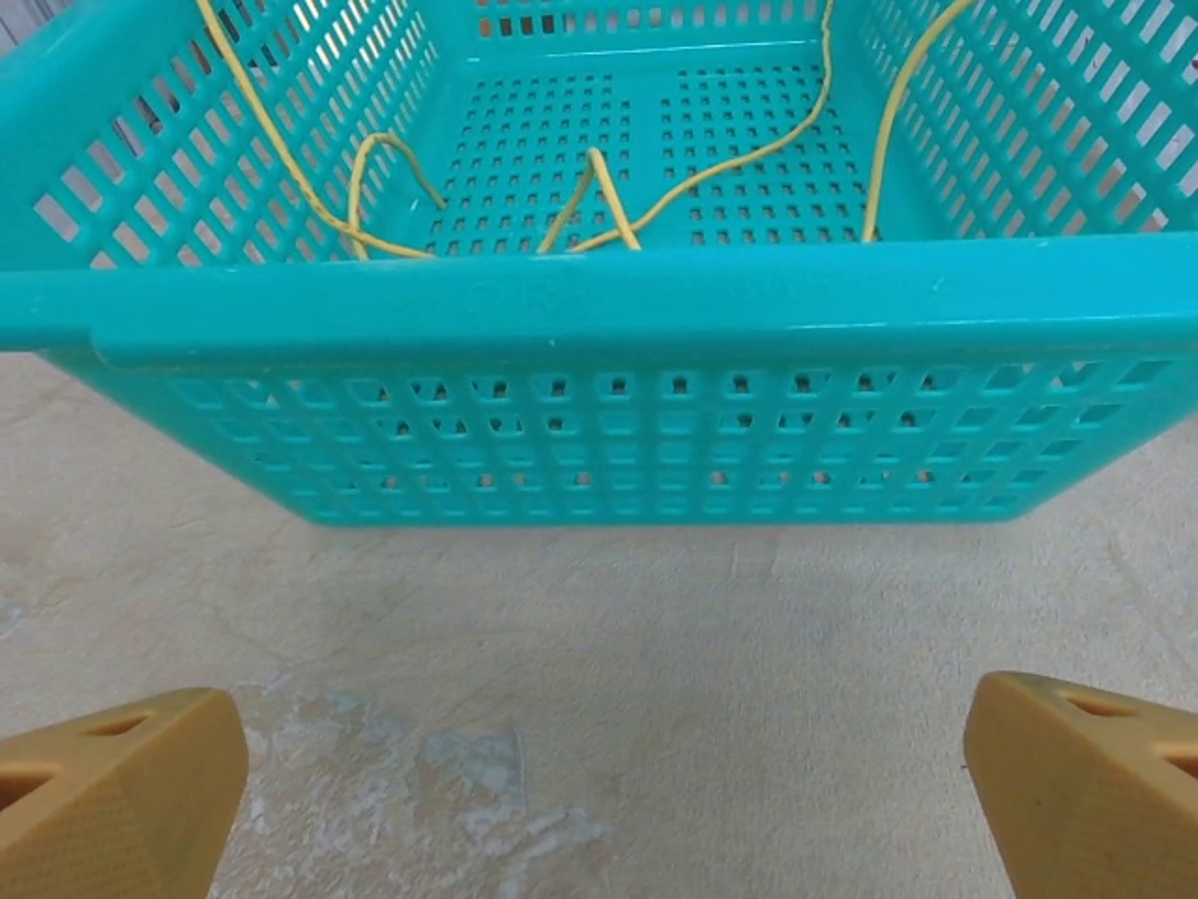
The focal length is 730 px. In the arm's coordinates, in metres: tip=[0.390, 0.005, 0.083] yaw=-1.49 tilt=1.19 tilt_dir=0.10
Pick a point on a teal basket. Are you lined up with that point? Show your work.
Teal basket: pixel (356, 426)
Going straight down, the gripper lands at: (618, 845)
Error right in the image ≈ -0.046 m
Error up in the image ≈ 0.056 m
Image right, in the arm's axes = (cos(yaw), sin(yaw)) = (cos(-1.49), sin(-1.49)) = (0.081, -0.997)
Image up, in the arm's axes = (-sin(yaw), cos(yaw)) = (0.997, 0.081)
Move = error right × image right + error up × image up = -0.046 × (0.081, -0.997) + 0.056 × (0.997, 0.081) = (0.052, 0.050) m
New position = tip + move = (0.390, 0.005) + (0.052, 0.050) = (0.442, 0.055) m
Length of the move = √(0.052² + 0.050²) = 0.072 m
Lined up (within 0.02 m)? 0.072 ≥ 0.02, so no
